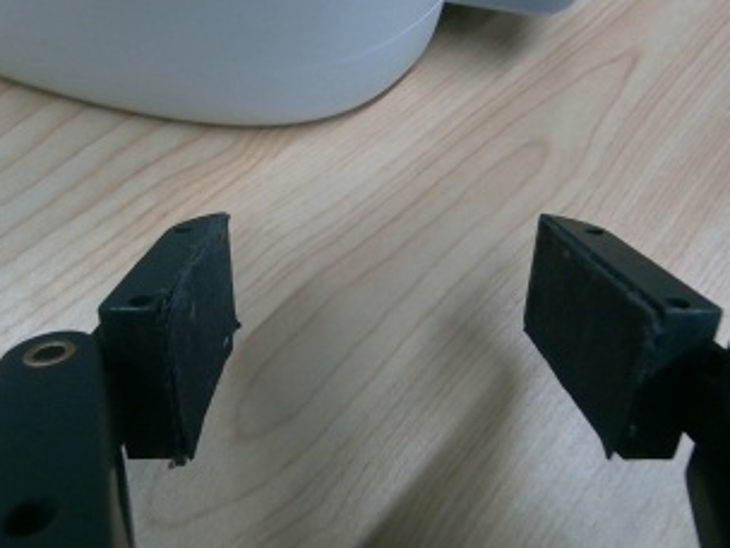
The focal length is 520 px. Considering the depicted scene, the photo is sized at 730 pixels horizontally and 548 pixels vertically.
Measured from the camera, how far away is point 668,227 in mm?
131

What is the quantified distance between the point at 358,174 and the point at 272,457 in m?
0.07

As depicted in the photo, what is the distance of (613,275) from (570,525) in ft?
0.17

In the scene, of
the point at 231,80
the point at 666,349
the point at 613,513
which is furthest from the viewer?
the point at 231,80

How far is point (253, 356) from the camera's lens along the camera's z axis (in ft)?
0.36

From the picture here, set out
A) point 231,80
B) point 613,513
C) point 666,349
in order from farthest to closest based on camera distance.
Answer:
point 231,80 → point 613,513 → point 666,349

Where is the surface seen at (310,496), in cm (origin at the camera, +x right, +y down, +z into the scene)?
(-1.0, 4.2, 9.9)

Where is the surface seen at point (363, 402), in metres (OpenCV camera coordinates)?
(0.000, 0.026, 0.108)

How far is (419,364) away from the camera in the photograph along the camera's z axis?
11.2 cm

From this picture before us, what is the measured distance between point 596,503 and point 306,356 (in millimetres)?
64

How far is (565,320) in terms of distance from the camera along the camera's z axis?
88mm

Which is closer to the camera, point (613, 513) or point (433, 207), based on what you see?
point (613, 513)

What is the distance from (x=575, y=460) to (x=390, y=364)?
0.04 m

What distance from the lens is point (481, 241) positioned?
126 millimetres

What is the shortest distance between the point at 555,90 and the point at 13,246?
147mm

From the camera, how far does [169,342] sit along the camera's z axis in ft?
0.23

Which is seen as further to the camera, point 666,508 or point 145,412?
point 666,508

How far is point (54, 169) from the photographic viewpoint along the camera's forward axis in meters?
0.13

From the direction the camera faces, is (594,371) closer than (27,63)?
Yes

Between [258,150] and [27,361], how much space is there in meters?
0.08

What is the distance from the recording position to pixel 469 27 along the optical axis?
0.520 feet

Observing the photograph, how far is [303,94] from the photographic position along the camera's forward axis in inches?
4.98

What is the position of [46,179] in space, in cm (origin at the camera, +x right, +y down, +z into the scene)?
(-7.9, -2.4, 12.6)
